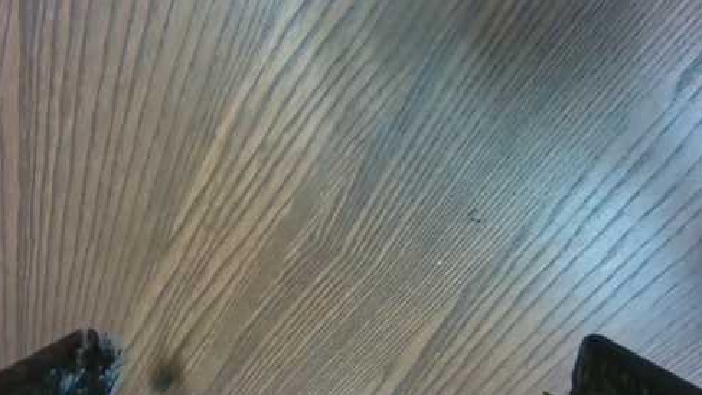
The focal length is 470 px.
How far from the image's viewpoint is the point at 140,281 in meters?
0.319

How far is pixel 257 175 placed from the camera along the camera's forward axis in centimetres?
26.2

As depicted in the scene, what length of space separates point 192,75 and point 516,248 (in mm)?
195

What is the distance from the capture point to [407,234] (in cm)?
26.3

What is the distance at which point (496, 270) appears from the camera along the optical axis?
264 mm

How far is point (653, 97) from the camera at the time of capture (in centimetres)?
20.6

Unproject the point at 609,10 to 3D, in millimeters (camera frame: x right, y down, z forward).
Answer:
(108, -79, 193)

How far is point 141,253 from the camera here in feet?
1.005

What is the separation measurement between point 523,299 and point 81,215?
0.279 metres

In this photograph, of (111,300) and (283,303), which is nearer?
(283,303)

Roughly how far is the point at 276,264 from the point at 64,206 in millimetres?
144

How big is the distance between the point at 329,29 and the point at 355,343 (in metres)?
0.198

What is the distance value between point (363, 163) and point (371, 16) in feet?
0.243

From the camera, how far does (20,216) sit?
12.23 inches

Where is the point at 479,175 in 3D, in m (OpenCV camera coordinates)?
(0.065, -0.012, 0.239)

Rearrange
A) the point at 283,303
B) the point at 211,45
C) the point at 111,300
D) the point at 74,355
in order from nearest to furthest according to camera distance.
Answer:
the point at 74,355 < the point at 211,45 < the point at 283,303 < the point at 111,300

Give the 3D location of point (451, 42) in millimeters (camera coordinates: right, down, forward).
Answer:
(46, -71, 211)

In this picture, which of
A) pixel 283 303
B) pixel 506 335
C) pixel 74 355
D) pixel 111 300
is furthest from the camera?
pixel 111 300

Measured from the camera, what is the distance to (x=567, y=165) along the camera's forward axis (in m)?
0.228

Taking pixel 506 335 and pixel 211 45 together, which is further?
pixel 506 335

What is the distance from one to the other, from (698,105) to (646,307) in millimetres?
115

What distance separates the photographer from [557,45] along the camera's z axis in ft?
0.667

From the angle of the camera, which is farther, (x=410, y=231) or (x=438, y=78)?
(x=410, y=231)
